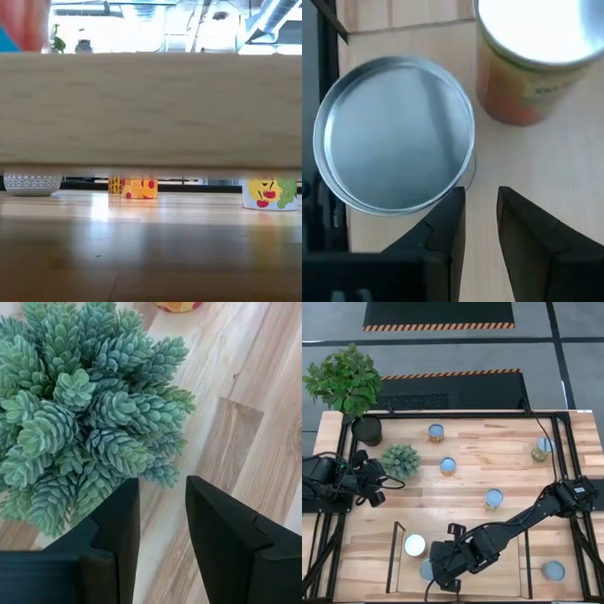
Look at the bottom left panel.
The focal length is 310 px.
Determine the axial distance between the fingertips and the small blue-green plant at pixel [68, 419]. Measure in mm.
45
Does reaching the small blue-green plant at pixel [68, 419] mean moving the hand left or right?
left
